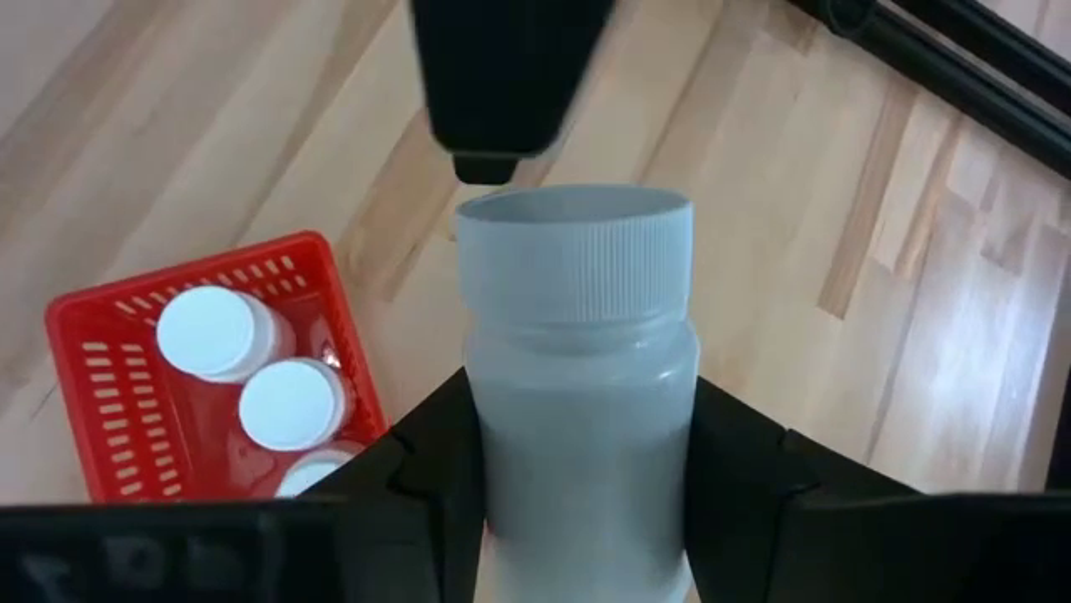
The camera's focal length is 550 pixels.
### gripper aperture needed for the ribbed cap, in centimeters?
3.3 centimeters

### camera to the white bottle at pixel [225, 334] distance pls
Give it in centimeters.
21.4 centimeters

